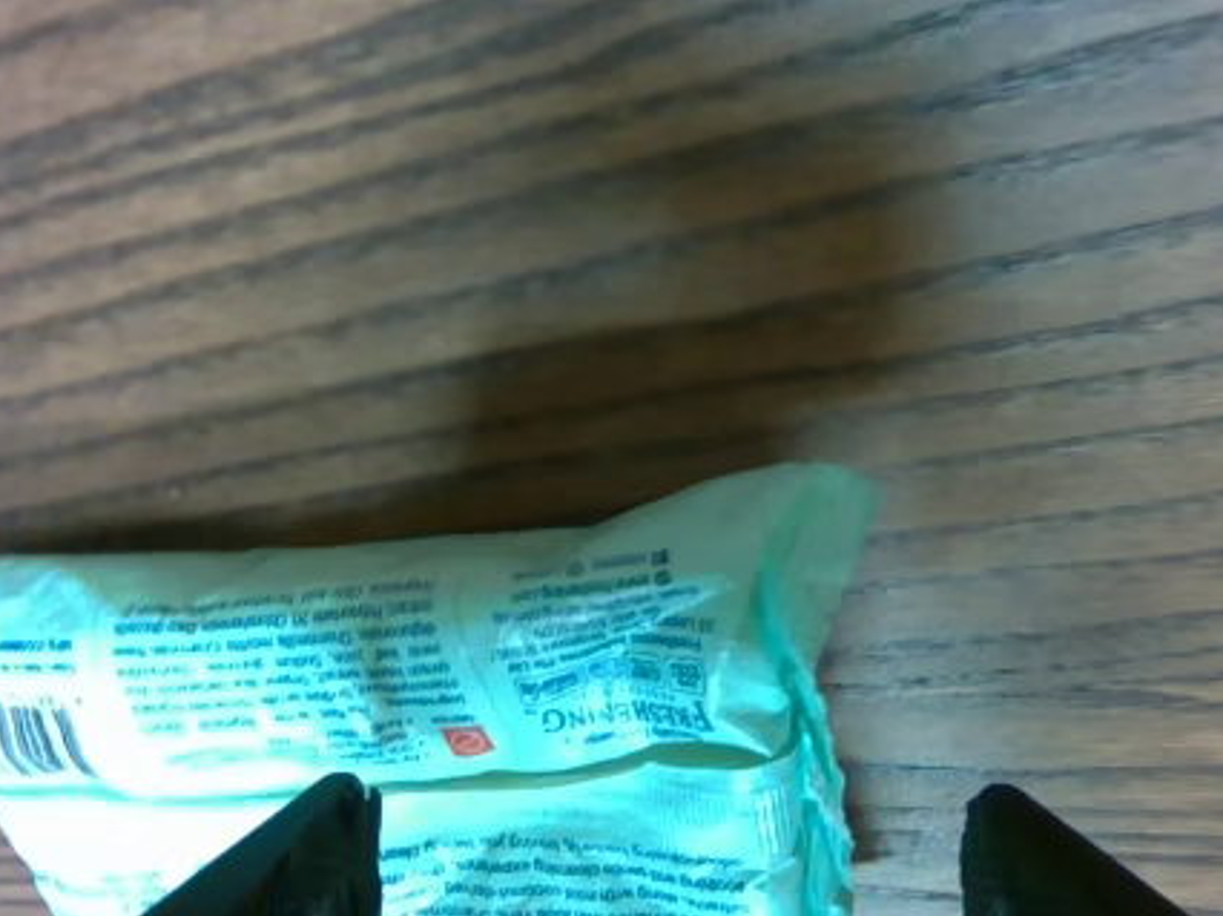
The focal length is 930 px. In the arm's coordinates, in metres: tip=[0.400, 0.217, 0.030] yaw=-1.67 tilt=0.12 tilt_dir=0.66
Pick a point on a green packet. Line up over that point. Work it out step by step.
Green packet: pixel (546, 679)
Spot straight below the gripper: (699, 783)
Gap right in the picture ≈ -0.016 m
Gap up in the picture ≈ 0.011 m
Picture right, in the arm's axes = (cos(yaw), sin(yaw)) = (cos(-1.67), sin(-1.67)) = (-0.099, -0.995)
Picture up, in the arm's axes = (-sin(yaw), cos(yaw)) = (0.995, -0.099)
Move = gap right × picture right + gap up × picture up = -0.016 × (-0.099, -0.995) + 0.011 × (0.995, -0.099) = (0.013, 0.015) m
Target = tip + move = (0.400, 0.217) + (0.013, 0.015) = (0.413, 0.232) m
Length of the move = √(0.013² + 0.015²) = 0.01985 m
Lined up to begin with (within 0.02 m)? 0.01985 < 0.02, so yes
